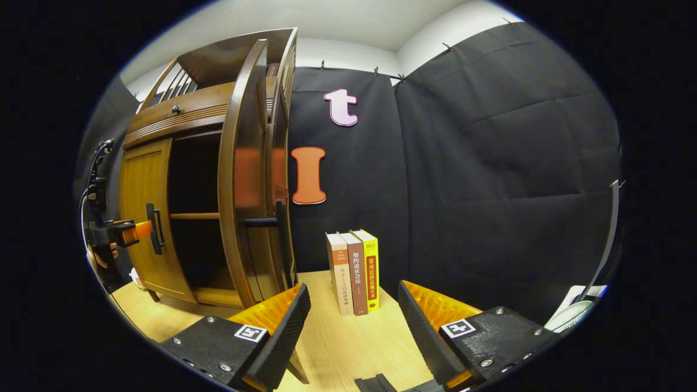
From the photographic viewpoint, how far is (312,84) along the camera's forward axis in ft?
3.154

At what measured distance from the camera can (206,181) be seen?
649 mm

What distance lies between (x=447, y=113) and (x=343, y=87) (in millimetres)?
656

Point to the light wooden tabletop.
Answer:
(349, 346)

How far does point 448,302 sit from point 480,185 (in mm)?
758

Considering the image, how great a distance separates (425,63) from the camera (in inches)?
34.22

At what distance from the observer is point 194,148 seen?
0.440 meters

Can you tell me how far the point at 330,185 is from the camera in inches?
37.91

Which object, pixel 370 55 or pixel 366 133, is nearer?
pixel 366 133

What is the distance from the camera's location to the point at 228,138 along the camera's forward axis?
107mm

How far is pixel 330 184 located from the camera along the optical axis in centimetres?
96.3

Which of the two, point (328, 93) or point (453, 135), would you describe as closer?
point (453, 135)

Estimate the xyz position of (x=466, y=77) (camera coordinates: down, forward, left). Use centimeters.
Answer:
(-67.2, 61.4, -58.6)

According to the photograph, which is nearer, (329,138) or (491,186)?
(491,186)

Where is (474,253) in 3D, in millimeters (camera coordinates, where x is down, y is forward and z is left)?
(287, 655, -552)

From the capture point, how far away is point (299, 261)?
3.042 ft

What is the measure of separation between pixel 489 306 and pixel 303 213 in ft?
3.470

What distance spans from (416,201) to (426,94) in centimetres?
74.4
